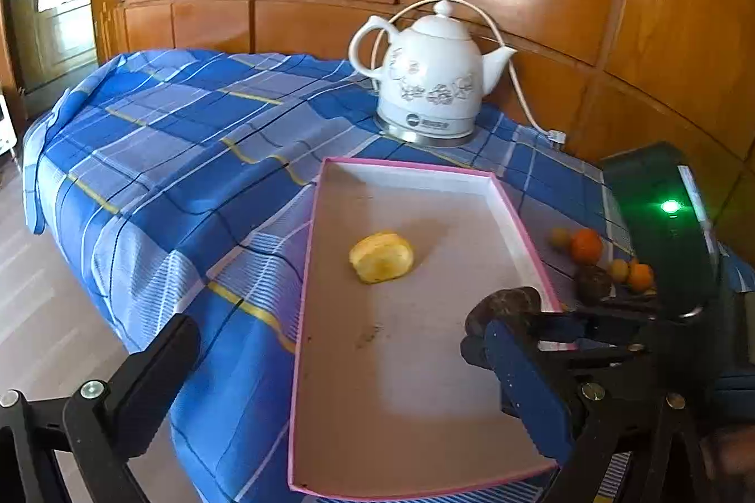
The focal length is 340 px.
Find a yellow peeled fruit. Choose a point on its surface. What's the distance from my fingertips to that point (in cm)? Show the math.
Where the fingertips would meet: at (341, 305), depth ≈ 13.1 cm
Yellow peeled fruit: at (379, 258), depth ≈ 25.9 cm
Forward = object depth − fingertip depth = 25.9 − 13.1 = 12.8 cm
Right of the fingertips ≈ 2.9 cm
Down from the fingertips ≈ -0.2 cm
Total distance = √(forward² + right² + down²) = √(12.8² + 2.9² + (-0.2)²) = 13.1 cm
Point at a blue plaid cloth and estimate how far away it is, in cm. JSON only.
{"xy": [169, 175], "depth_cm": 34.2}
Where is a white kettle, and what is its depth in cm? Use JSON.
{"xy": [435, 77], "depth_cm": 39.9}
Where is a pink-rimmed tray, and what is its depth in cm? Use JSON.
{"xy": [392, 416], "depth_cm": 18.3}
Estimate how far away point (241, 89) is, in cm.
57.9
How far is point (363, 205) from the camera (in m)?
0.338
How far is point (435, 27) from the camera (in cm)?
39.3
